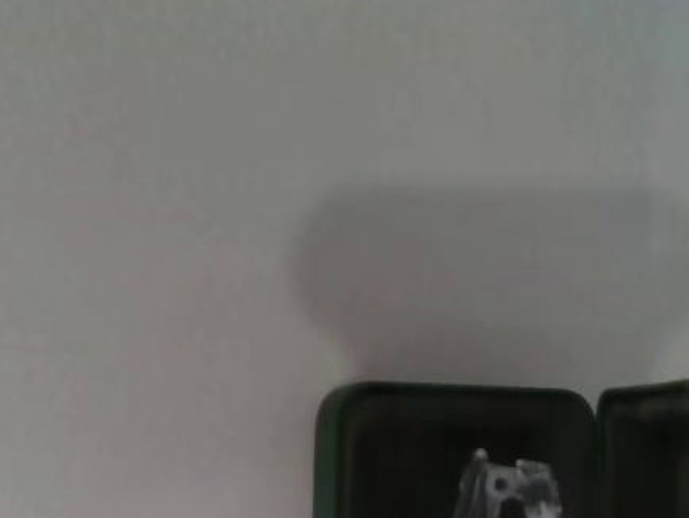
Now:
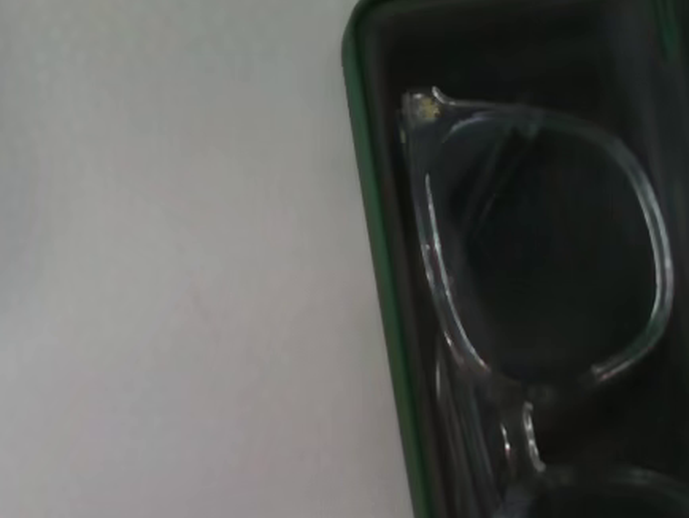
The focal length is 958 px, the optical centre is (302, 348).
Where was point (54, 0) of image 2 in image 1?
out of view
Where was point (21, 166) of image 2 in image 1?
out of view
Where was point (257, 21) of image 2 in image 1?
[180, 420]
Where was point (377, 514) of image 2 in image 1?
out of view
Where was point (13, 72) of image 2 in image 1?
out of view
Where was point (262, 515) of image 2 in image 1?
out of view
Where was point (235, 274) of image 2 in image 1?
out of view
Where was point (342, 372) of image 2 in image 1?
out of view
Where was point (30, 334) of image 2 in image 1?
out of view
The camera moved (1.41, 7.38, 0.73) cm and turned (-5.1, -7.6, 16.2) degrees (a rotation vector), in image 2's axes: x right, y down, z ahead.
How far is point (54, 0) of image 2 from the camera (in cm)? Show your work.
Same point in image 1: out of view, so can't triangulate
Estimated depth ≈ 21.2 cm
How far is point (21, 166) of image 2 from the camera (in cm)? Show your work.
Same point in image 1: out of view, so can't triangulate
Estimated depth ≈ 20.9 cm
